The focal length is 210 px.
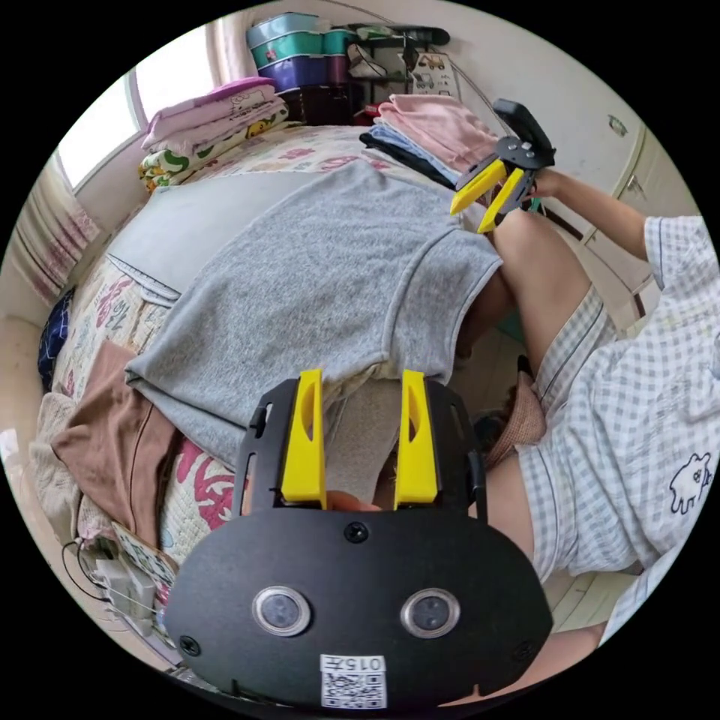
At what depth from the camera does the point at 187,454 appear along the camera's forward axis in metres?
0.27

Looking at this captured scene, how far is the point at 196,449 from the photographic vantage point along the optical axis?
0.27 m

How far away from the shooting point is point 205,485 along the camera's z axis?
0.792 ft

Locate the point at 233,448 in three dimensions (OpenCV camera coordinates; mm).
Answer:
(-181, 116, 253)

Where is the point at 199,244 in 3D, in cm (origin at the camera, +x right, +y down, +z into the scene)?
(-44.1, -33.1, 41.2)

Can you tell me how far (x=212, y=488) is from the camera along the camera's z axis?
0.791 ft

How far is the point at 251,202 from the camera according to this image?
0.46 m

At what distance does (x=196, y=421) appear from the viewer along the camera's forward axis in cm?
25.8

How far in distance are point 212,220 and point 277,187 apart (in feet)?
0.73

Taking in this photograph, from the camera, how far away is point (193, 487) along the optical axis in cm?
23.8

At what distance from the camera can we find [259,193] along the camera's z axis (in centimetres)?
47.9

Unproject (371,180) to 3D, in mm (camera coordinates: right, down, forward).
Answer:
(29, -528, 458)

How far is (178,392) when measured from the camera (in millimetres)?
269
